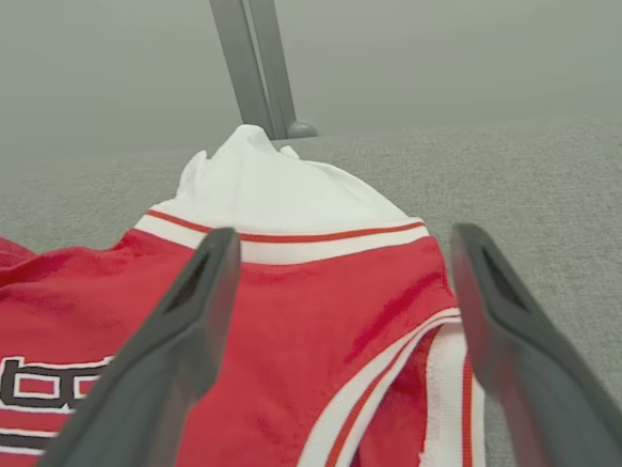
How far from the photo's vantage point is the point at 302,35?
0.631 metres

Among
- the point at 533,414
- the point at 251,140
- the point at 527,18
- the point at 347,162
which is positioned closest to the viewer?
the point at 533,414

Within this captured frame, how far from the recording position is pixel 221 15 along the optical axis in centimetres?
62.9

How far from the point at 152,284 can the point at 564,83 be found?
0.563m

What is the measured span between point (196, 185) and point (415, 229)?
0.128 metres

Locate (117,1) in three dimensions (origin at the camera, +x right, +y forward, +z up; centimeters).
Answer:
(-23.7, 63.5, 28.5)

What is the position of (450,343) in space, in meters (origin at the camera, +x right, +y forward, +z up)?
(0.051, 0.193, -0.040)

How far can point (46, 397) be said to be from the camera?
22.6 cm

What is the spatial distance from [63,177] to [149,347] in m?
0.365

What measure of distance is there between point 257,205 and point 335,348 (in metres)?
0.100

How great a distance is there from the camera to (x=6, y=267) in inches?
11.01

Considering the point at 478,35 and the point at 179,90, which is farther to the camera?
the point at 179,90

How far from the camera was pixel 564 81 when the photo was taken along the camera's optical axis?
0.613 m

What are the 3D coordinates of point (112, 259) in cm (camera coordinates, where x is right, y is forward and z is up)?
(-10.3, 28.0, -1.3)

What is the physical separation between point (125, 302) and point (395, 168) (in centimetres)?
18.2

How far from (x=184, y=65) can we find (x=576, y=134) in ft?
1.641

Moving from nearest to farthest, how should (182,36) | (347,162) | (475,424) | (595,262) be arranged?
(475,424) → (595,262) → (347,162) → (182,36)

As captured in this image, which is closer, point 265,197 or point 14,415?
point 14,415

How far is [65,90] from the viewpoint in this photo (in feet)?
2.375

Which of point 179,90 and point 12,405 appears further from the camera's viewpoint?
point 179,90

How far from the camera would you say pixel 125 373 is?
76 mm

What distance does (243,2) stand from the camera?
61.8cm

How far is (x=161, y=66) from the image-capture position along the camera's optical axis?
680mm
